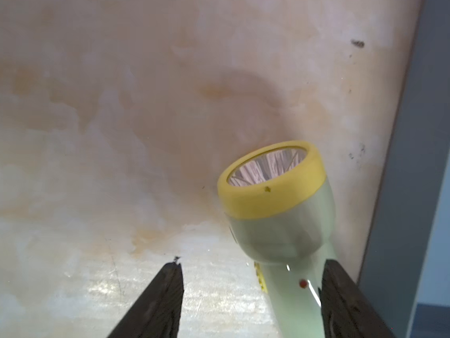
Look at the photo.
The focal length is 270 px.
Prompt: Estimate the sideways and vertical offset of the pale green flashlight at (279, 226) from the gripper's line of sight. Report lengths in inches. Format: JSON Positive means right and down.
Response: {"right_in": 0.4, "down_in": -0.7}

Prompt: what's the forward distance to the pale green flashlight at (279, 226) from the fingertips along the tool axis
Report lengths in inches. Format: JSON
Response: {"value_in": 0.3}

